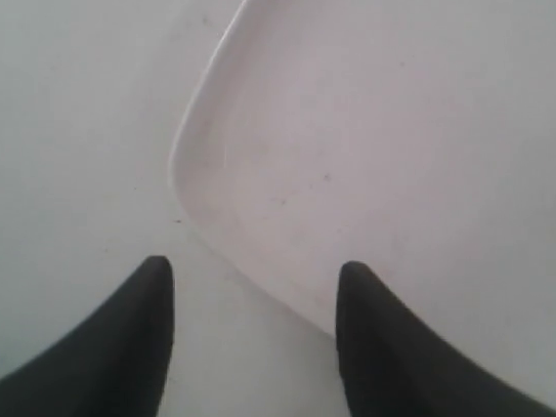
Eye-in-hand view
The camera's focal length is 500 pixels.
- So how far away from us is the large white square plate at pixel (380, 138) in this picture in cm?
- 23.6 cm
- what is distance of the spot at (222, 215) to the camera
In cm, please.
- 22.4 cm
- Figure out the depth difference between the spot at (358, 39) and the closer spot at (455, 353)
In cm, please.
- 15.6 cm
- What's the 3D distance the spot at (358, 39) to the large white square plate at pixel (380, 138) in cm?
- 4.8 cm
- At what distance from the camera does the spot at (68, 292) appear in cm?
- 21.3 cm
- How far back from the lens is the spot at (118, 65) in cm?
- 21.9 cm
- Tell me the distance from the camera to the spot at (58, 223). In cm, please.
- 21.3 cm
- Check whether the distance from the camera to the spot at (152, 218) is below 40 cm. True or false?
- true
